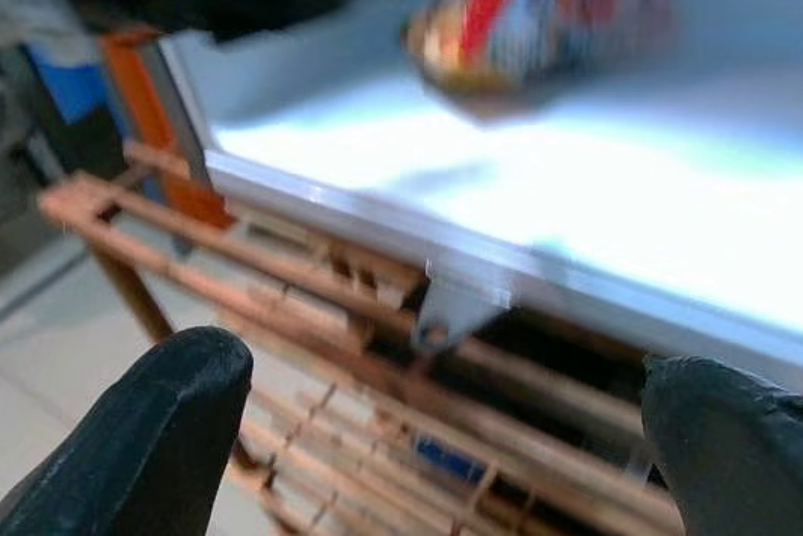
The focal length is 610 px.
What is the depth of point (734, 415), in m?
0.076
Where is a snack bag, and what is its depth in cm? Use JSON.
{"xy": [532, 20], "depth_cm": 29.5}
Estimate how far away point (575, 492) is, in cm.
22.8
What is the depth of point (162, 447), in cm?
6.8
